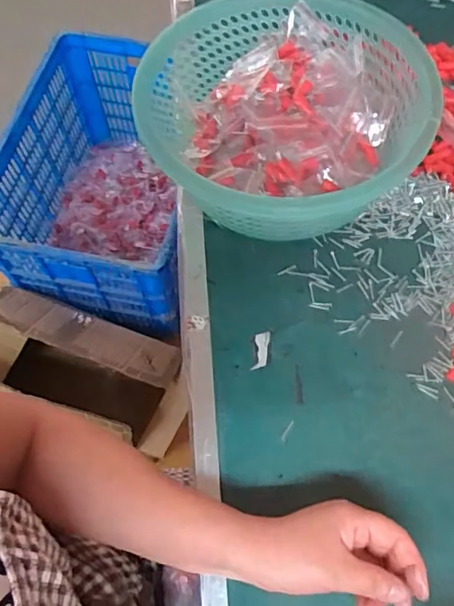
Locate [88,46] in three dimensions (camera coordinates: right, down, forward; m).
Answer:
(-0.347, -0.643, 1.320)

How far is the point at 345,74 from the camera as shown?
530 millimetres

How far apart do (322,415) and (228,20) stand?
0.414 m

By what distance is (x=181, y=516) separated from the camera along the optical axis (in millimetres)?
361

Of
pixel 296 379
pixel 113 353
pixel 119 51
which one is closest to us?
pixel 296 379

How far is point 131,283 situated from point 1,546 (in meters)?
0.851

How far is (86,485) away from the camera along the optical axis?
1.226 feet

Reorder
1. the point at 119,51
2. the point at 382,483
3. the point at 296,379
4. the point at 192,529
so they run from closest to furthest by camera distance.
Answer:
the point at 192,529, the point at 382,483, the point at 296,379, the point at 119,51

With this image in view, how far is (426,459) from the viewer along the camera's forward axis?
16.91 inches

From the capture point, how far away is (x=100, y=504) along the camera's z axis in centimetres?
37.1

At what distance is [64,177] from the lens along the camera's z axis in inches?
58.24

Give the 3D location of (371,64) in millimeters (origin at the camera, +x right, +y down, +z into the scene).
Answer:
(151, -247, 534)

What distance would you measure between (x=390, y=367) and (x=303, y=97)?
0.958 feet

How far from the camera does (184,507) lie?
36.6 cm

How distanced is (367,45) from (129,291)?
73.8 centimetres

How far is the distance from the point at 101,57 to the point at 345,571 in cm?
135.8

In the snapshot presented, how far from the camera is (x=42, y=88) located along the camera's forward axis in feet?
4.163

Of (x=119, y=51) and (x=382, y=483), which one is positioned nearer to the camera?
(x=382, y=483)

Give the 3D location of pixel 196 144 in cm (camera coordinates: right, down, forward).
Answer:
(-3.2, -16.8, 55.0)

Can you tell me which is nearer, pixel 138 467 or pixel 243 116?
pixel 138 467

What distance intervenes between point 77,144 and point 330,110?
1.183 metres

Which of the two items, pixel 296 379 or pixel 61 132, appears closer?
pixel 296 379

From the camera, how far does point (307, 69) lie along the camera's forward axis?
1.821ft
